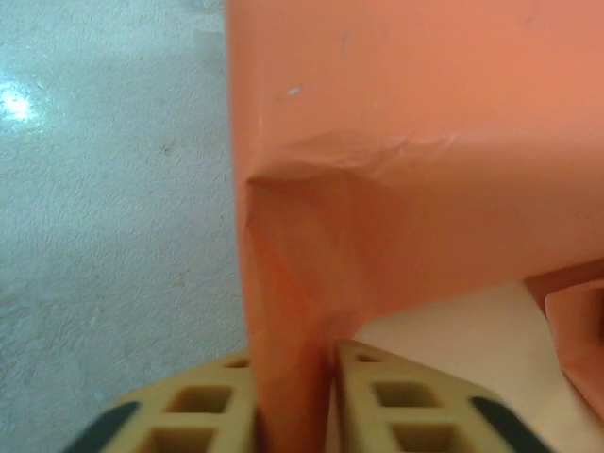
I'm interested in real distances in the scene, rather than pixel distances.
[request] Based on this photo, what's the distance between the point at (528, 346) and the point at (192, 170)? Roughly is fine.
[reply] approx. 13 cm
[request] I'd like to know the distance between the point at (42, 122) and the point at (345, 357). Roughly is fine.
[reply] approx. 13 cm
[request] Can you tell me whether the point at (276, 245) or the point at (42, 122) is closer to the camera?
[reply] the point at (276, 245)
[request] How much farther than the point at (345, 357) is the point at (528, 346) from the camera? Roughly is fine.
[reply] approx. 4 cm
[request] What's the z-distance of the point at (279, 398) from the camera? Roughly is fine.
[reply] approx. 7 cm
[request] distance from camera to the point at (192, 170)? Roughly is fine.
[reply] approx. 13 cm
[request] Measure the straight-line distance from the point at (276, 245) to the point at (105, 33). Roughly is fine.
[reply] approx. 14 cm
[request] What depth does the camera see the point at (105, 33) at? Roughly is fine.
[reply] approx. 15 cm
